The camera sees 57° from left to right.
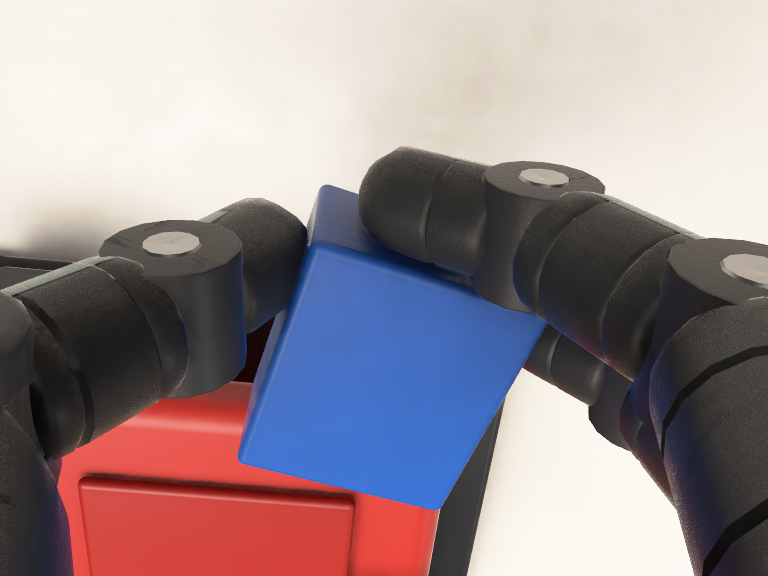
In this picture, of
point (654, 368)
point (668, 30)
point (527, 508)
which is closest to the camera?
point (654, 368)

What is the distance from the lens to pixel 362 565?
24.7 cm

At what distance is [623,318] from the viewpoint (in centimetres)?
9.8

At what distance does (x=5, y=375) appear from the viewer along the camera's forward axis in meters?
0.089

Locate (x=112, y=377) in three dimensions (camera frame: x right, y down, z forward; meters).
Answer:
(-0.040, 0.013, 0.104)

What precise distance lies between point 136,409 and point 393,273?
2.02 inches

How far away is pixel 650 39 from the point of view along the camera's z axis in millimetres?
234

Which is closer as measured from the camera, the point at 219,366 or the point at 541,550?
the point at 219,366

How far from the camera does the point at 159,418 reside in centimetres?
21.9

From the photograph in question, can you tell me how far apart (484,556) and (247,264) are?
0.881 ft

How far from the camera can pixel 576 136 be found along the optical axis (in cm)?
24.9

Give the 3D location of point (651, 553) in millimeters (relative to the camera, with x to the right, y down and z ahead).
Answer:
(131, 130, 345)

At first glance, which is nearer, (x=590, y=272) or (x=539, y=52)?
(x=590, y=272)

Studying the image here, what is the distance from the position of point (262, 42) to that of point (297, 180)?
0.049 m

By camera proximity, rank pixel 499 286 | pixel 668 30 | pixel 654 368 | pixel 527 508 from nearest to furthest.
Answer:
1. pixel 654 368
2. pixel 499 286
3. pixel 668 30
4. pixel 527 508

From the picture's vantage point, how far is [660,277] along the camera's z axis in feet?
0.315

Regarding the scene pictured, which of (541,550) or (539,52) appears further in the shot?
(541,550)

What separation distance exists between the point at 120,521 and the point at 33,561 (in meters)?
0.180

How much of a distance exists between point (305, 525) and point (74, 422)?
0.145 meters

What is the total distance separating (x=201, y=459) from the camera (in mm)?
226

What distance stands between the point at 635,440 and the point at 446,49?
0.504 ft

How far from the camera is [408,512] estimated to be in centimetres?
23.5

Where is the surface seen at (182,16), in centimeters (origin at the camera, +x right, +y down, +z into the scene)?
(-6.6, -8.9, 23.2)
